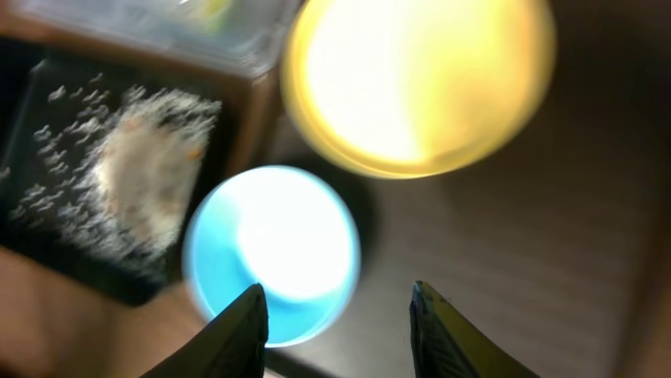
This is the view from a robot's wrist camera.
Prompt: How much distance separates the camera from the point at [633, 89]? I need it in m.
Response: 0.227m

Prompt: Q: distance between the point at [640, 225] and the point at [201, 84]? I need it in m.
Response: 0.348m

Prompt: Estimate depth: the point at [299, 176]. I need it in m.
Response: 0.240m

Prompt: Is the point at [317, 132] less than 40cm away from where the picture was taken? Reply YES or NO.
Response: YES

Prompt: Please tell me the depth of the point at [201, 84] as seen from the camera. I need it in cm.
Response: 30.4cm

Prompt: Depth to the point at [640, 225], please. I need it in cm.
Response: 21.8cm

